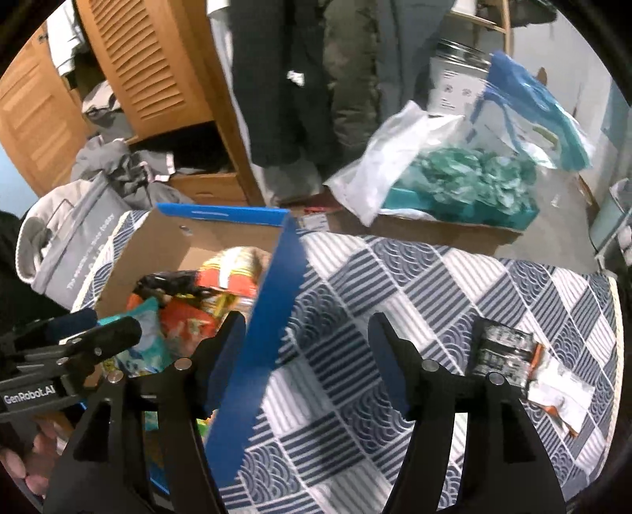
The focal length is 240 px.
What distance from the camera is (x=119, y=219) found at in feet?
1.654

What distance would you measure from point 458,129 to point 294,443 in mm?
636

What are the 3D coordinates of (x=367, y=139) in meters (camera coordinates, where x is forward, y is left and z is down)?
(0.418, -0.117, -0.222)

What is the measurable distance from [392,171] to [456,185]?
4.93 inches

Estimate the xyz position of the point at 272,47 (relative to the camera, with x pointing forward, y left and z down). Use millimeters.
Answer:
(337, 64, -399)

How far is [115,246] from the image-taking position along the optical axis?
17.81 inches

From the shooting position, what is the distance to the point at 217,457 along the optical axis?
6.03 inches

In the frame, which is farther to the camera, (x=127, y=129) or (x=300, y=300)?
(x=127, y=129)

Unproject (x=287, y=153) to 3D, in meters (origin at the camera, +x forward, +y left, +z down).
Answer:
(0.506, 0.040, -0.226)

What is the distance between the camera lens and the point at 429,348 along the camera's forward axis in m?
0.249

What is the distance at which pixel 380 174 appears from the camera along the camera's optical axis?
0.402 meters

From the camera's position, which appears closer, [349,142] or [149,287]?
[149,287]

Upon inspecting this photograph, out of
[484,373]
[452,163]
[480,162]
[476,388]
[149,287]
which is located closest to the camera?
[476,388]

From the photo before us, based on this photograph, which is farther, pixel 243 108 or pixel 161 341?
pixel 243 108

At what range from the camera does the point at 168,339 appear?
23.9cm

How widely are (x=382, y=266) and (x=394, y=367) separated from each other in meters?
0.238

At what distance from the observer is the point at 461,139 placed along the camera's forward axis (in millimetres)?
415

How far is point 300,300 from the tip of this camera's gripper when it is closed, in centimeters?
18.6

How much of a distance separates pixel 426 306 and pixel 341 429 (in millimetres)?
178

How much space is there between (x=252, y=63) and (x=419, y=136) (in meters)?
0.356

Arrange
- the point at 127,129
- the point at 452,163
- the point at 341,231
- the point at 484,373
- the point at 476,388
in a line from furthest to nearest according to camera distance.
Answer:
the point at 127,129 → the point at 341,231 → the point at 452,163 → the point at 484,373 → the point at 476,388

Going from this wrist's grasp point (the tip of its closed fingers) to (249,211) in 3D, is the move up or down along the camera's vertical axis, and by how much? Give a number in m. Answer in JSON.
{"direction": "up", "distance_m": 0.086}

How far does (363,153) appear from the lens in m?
0.439

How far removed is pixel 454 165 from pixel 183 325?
43.8 centimetres

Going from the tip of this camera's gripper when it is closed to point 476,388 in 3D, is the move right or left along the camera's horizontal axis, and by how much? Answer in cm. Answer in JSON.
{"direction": "right", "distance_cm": 5.9}

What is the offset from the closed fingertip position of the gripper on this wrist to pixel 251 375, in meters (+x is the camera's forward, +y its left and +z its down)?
(0.079, 0.053, 0.077)

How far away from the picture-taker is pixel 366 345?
0.256 meters
